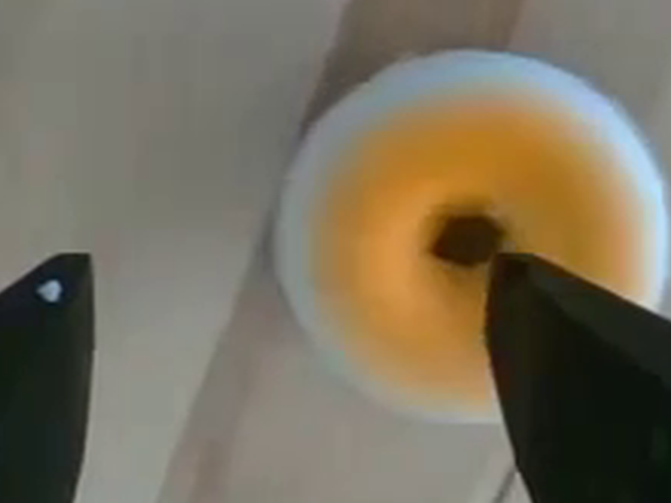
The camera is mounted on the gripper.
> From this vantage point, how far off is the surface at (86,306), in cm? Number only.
9.5
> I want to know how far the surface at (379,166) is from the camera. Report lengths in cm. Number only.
13.4
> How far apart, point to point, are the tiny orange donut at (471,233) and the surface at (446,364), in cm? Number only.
1.9
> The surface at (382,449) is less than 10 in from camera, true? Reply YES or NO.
YES.
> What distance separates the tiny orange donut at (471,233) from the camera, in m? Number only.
0.139
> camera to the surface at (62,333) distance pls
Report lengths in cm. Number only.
8.5
